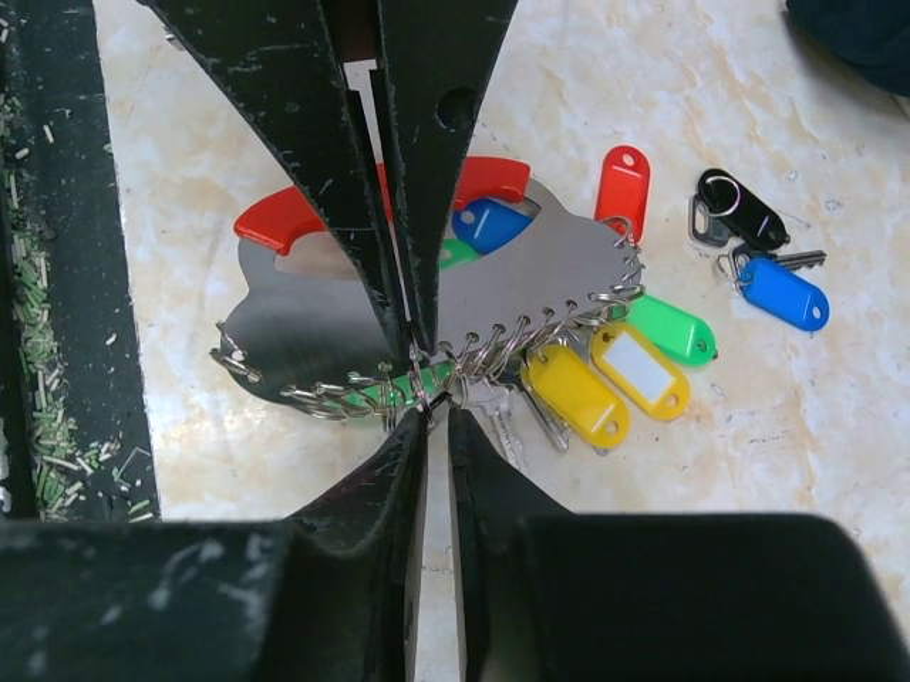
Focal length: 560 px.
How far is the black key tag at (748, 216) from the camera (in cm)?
26.2
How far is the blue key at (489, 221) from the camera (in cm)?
20.9
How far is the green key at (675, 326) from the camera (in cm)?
24.3
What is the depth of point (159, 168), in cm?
20.2
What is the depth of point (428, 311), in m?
0.141
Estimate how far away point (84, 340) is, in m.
0.202
